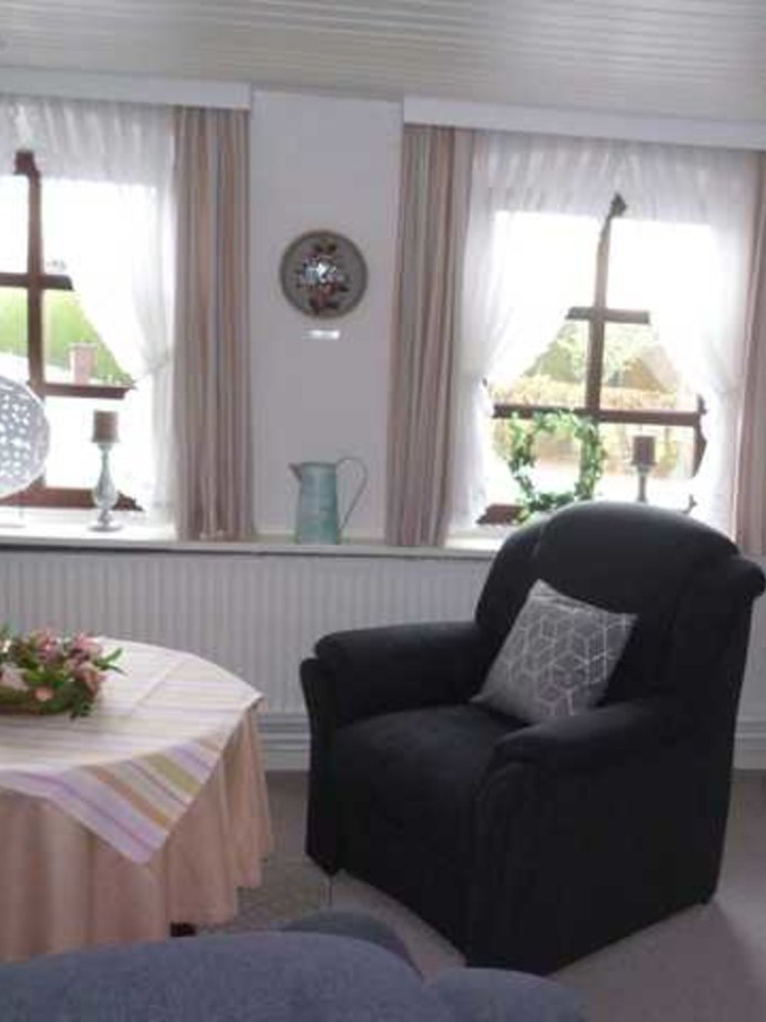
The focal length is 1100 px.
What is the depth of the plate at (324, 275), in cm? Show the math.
Endpoints: (322, 229), (322, 320)
Actual size ≈ 28.0 cm
Size in pixels = 320 - 229 = 91 px
Depth = focal length × actual size / size in pixels = 1100 × 28.0 / 91 = 338.5 cm
